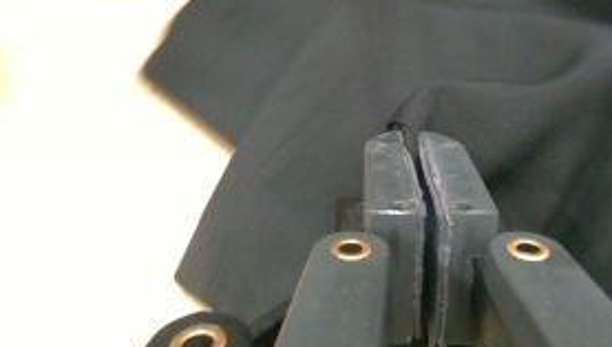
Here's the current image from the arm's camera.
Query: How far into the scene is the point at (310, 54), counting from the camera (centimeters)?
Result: 17.9
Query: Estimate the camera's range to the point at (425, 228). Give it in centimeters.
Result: 8.1
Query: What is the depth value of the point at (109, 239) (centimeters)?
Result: 17.7
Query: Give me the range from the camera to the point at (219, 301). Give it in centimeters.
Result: 13.0
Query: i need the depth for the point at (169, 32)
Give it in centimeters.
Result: 21.7
